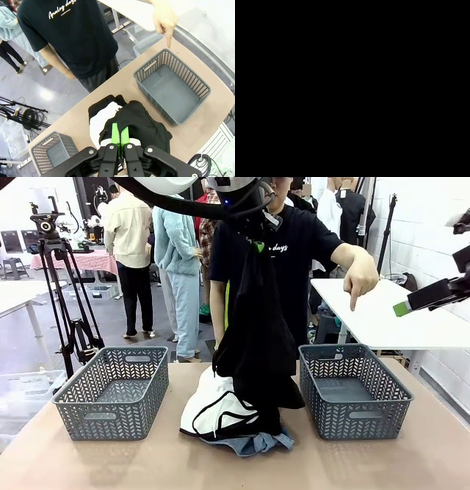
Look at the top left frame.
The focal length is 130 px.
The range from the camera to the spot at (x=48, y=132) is 692 millimeters.
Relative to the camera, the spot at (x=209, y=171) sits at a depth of 521 millimeters.
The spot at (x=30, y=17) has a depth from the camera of 441 millimeters.
